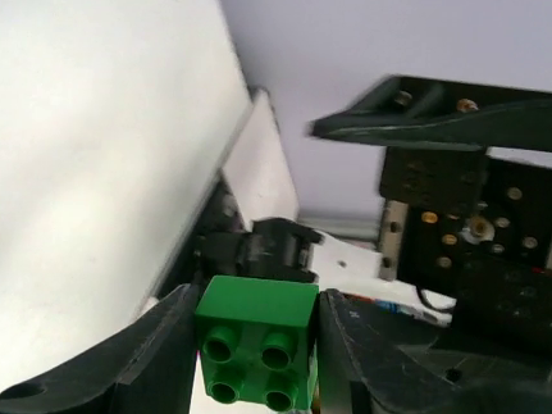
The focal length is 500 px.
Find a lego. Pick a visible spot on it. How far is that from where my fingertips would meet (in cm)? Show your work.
Where the fingertips would meet: pixel (254, 297), depth: about 14.9 cm
Lego: pixel (256, 341), depth: about 13.0 cm
Forward = object depth - fingertip depth = 13.0 - 14.9 = -1.9 cm
Right of the fingertips: about 0.1 cm
Down from the fingertips: about 0.9 cm
Straight-line distance = sqrt(forward^2 + right^2 + down^2) = sqrt((-1.9)^2 + 0.1^2 + 0.9^2) = 2.1 cm
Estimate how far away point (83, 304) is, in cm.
45.0
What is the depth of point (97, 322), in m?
0.47
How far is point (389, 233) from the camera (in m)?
0.26
